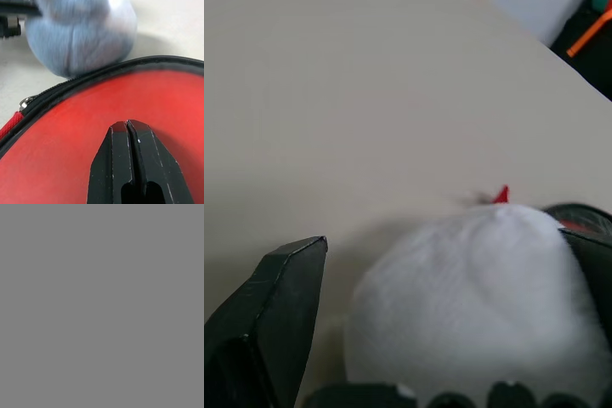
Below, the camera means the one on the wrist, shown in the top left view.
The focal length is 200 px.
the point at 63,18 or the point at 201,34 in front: The point at 63,18.
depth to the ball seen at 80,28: 115 millimetres.
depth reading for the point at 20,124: 119 millimetres.
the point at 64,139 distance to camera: 113 millimetres.
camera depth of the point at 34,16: 115 millimetres.
